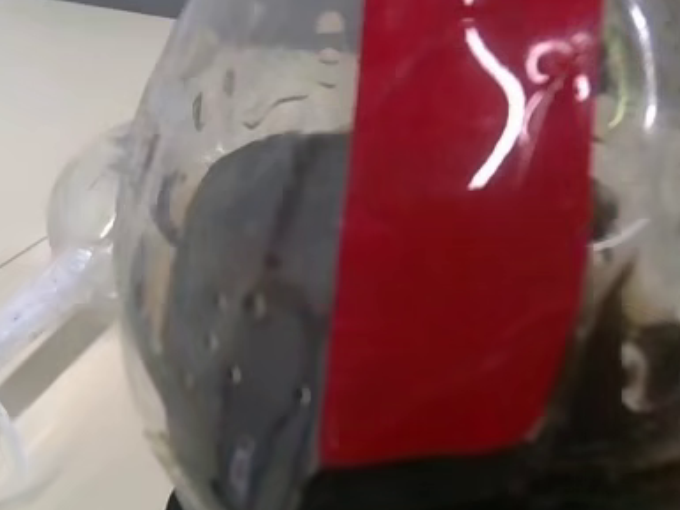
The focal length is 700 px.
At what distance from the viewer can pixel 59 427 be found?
23.4cm

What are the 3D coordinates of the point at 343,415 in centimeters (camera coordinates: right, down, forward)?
(0.0, 1.8, 7.9)

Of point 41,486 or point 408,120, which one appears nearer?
point 408,120

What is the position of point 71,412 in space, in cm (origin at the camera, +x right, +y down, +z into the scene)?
(-9.4, 5.5, 24.0)

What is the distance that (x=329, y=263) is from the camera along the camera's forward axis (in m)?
0.077

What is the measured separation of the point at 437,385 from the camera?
0.070 m

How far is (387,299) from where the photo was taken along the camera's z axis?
72 mm

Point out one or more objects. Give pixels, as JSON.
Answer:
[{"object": "drink", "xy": [516, 503]}]

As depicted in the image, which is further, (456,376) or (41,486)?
(41,486)

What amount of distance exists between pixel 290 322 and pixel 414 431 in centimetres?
2.1

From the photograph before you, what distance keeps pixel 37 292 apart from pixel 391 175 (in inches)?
7.34

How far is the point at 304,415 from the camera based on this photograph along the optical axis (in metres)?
0.080

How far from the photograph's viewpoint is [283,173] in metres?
0.087

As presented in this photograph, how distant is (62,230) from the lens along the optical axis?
0.266 m

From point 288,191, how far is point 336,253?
0.015 m

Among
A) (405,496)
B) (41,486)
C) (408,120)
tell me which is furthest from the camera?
(41,486)

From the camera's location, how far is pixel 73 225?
0.265 meters
